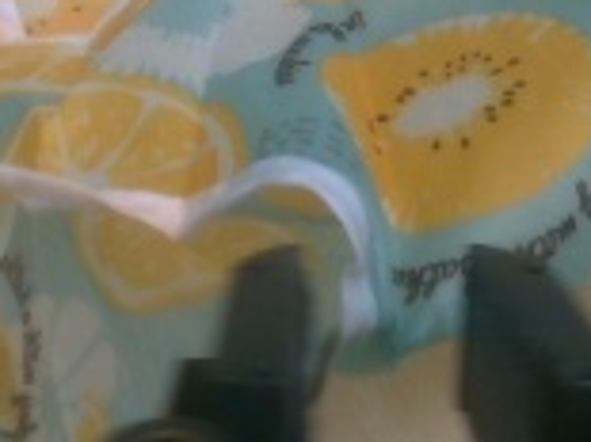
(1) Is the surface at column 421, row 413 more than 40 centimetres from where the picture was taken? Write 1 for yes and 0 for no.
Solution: 0
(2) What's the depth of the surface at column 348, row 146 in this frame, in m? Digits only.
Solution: 0.138
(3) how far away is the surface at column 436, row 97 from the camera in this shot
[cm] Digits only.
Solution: 14.6
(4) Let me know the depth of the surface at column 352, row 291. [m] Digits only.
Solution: 0.120
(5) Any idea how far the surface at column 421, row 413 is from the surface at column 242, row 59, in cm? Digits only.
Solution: 9.2
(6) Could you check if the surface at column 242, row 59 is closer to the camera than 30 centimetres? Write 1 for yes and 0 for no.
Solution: 1
